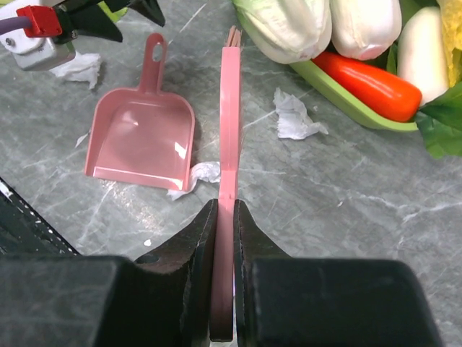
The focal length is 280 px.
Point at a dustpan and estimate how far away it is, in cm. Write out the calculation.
Position in the image: (141, 135)
Edge pixels: (135, 183), (159, 33)
Span in the image = √((159 − 135)² + (183 − 33)²) = 152 px
Actual span ≈ 20.8 cm
Distance from the camera = focal length × actual span / span in the image = 280 × 20.8 / 152 = 38.3 cm
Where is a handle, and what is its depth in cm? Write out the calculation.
Position in the image: (153, 68)
Edge pixels: (148, 93), (158, 33)
Span in the image = √((158 − 148)² + (93 − 33)²) = 61 px
Actual span ≈ 8.1 cm
Distance from the camera = focal length × actual span / span in the image = 280 × 8.1 / 61 = 37.2 cm
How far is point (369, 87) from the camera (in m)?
0.312
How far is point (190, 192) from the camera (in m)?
0.390
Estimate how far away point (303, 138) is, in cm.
39.0
